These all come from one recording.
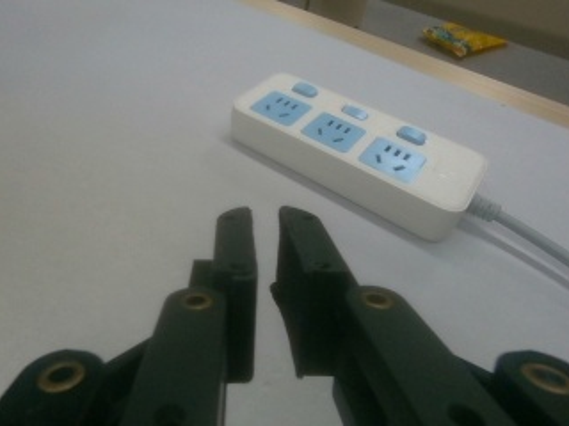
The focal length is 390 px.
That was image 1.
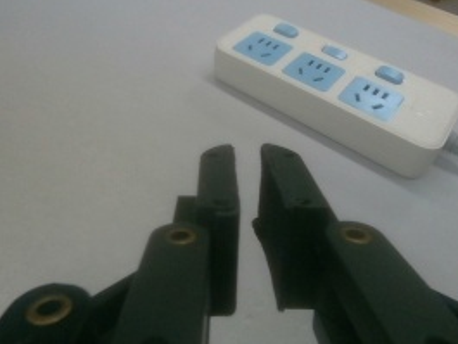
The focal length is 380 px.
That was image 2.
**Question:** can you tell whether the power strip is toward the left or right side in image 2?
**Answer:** right

